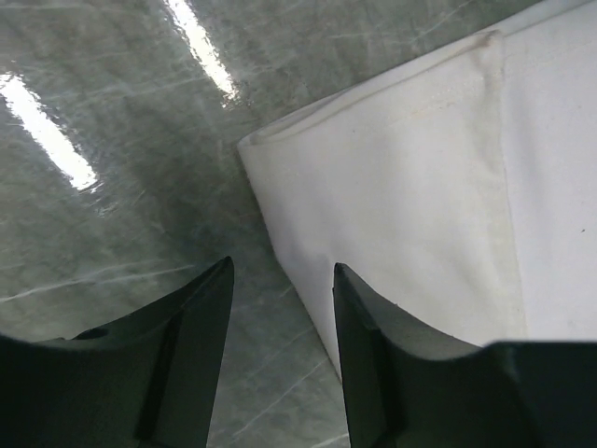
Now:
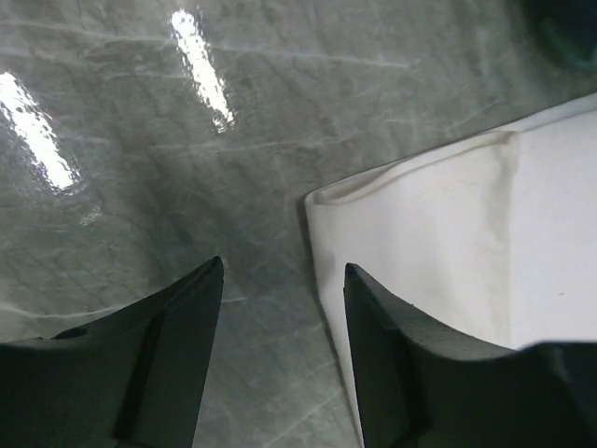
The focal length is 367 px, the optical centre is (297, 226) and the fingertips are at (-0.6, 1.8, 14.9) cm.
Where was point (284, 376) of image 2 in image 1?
[257, 349]
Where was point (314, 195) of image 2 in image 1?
[250, 137]
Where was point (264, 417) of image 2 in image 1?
[241, 394]
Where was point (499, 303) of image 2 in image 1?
[503, 247]
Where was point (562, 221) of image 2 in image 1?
[575, 142]
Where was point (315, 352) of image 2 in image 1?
[288, 320]
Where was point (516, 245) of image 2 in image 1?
[516, 176]
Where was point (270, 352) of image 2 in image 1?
[236, 323]
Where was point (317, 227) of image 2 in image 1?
[255, 173]
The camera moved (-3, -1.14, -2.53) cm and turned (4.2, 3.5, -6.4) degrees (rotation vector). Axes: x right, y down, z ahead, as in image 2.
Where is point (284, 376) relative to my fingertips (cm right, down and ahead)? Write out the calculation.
Same point in image 1: (257, 349)
Lens distortion: small
With the camera's turn undone = (257, 349) rotated by (-4.2, -3.5, 6.4) degrees = (217, 374)
Parallax in x = 217 - 284 = -67 px
Pixels from centre = 217 - 297 = -80 px
Depth = (focal length · move right - pixels from centre · move ahead) / parallax = (367 · (-3) - (-80) · (-2.53)) / (-67) = (-1101 - 202.4) / (-67) = -1303.4 / (-67) = 19.5 cm
Right of the camera = (x - centre x) · depth / focal length = (284 - 297) · 19.5 / 367 = -0.7 cm
Down from the camera = (y - centre y) · depth / focal length = (376 - 226) · 19.5 / 367 = 8.0 cm
From the fingertips = (right, down, depth) - fingertips = (-0.7, 8.0, 19.5) - (-0.6, 1.8, 14.9) = (-0.1, 6.2, 4.6) cm
Between the fingers? no
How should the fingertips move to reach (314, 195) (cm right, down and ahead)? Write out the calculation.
Same point in image 1: (250, 137)
Lens distortion: small
With the camera's turn undone = (250, 137) rotated by (-4.2, -3.5, 6.4) degrees = (237, 158)
Parallax in x = 237 - 314 = -77 px
Pixels from centre = 237 - 297 = -60 px
Depth = (focal length · move right - pixels from centre · move ahead) / parallax = (367 · (-3) - (-60) · (-2.53)) / (-77) = (-1101 - 151.8) / (-77) = -1252.8 / (-77) = 16.3 cm
Right of the camera = (x - centre x) · depth / focal length = (314 - 297) · 16.3 / 367 = 0.8 cm
Down from the camera = (y - centre y) · depth / focal length = (195 - 226) · 16.3 / 367 = -1.4 cm
From the fingertips = (right, down, depth) - fingertips = (0.8, -1.4, 16.3) - (-0.6, 1.8, 14.9) = (1.4, -3.2, 1.4) cm
Between the fingers? no
